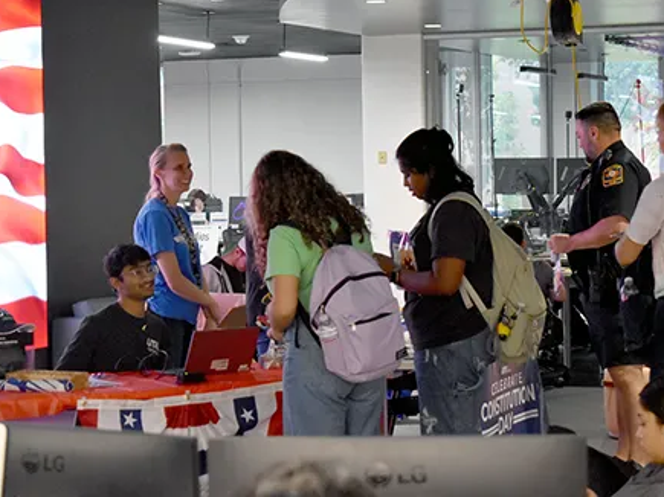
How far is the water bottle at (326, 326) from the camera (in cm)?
412.1
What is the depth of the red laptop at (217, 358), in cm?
485.5
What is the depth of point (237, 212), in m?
18.297
